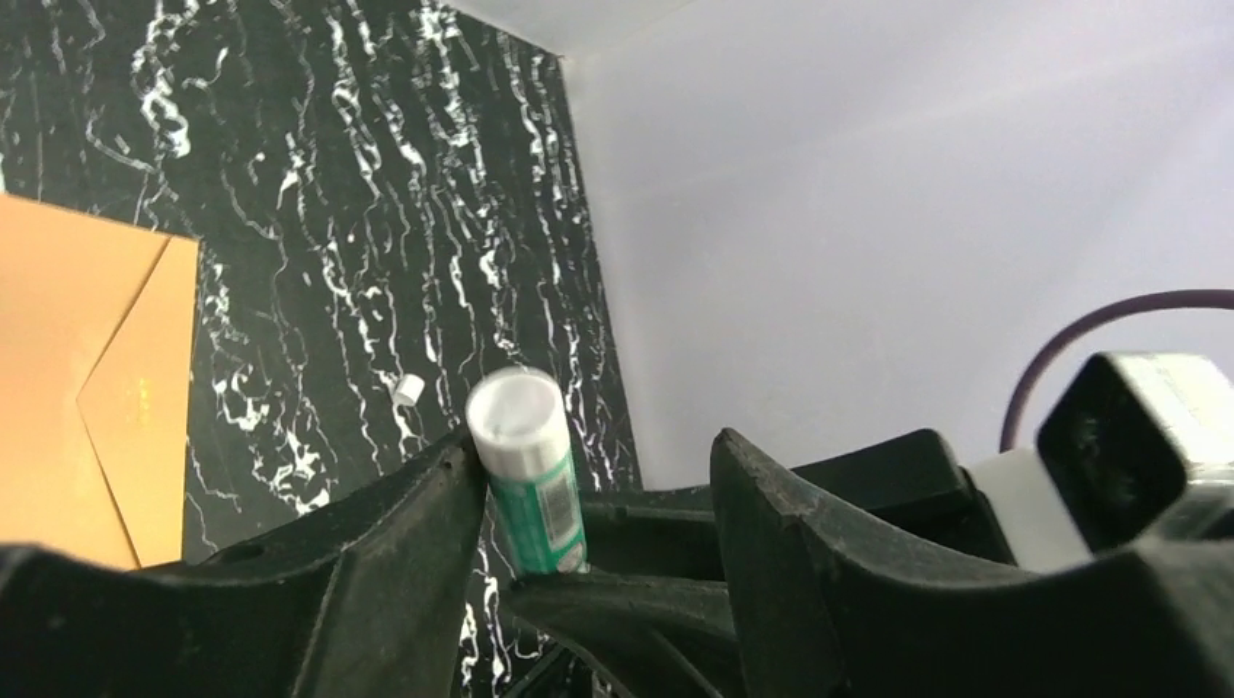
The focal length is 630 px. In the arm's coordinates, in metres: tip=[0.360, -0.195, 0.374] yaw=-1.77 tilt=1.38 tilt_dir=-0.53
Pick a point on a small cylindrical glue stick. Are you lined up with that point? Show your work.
Small cylindrical glue stick: pixel (515, 406)
Where the gripper would land if lowered vertically: (11, 496)
Gap right in the picture ≈ -0.030 m, after correcting for the viewing angle (in raw pixels, the point is right of the landing spot)
Gap up in the picture ≈ 0.000 m
Picture right, in the arm's axes = (cos(yaw), sin(yaw)) = (cos(-1.77), sin(-1.77)) = (-0.198, -0.980)
Picture up, in the arm's axes = (-sin(yaw), cos(yaw)) = (0.980, -0.198)
Move = gap right × picture right + gap up × picture up = -0.030 × (-0.198, -0.980) + 0.000 × (0.980, -0.198) = (0.006, 0.029) m
New position = tip + move = (0.360, -0.195) + (0.006, 0.029) = (0.366, -0.166) m
Length of the move = √(0.006² + 0.029²) = 0.030 m
Lined up (within 0.02 m)? 0.030 ≥ 0.02, so no
